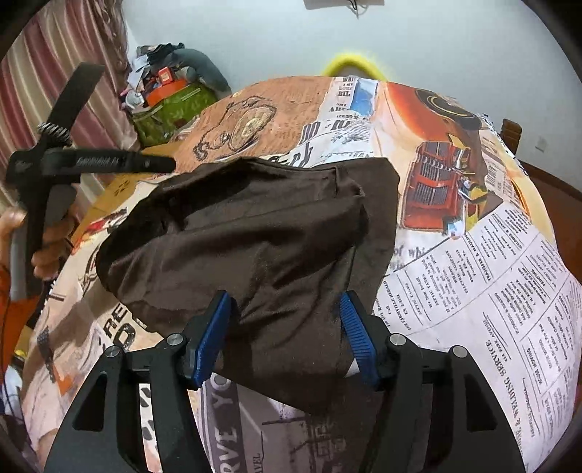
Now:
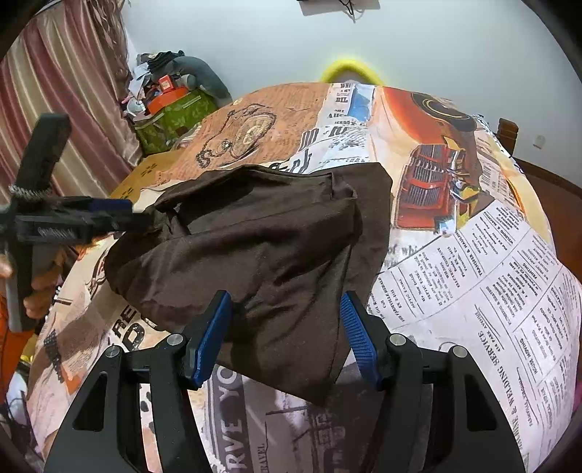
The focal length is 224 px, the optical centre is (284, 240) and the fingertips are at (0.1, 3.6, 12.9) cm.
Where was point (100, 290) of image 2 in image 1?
[92, 286]
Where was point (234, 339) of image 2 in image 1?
[227, 345]
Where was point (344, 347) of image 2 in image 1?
[347, 354]
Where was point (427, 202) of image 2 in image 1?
[435, 201]
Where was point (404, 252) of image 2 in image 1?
[411, 254]
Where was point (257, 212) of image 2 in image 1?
[257, 208]
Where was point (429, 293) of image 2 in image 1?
[436, 298]
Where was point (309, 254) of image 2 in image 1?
[311, 254]
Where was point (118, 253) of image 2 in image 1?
[109, 250]
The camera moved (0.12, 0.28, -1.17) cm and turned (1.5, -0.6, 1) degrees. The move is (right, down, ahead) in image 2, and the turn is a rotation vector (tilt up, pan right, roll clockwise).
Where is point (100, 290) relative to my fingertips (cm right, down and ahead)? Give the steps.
In image 1: (92, 286)
Lens distortion: too large to triangulate
Depth ≈ 19.7 cm
Right of the camera ≈ -22.3 cm
Down from the camera ≈ 6.0 cm
Offset = (right, down, depth) - fingertips = (-22.3, 6.0, 19.7) - (0.1, 3.6, 12.9) = (-22.4, 2.4, 6.8) cm
If I closed now, would that point be between the fingertips? no
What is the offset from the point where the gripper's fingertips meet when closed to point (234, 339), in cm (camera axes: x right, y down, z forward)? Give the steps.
In image 1: (227, 345)
Lens distortion: too large to triangulate
Depth ≈ 12.8 cm
Right of the camera ≈ -3.2 cm
Down from the camera ≈ 6.2 cm
Offset = (right, down, depth) - fingertips = (-3.2, 6.2, 12.8) - (0.1, 3.6, 12.9) = (-3.3, 2.6, -0.1) cm
If I closed now, would that point be between the fingertips? no
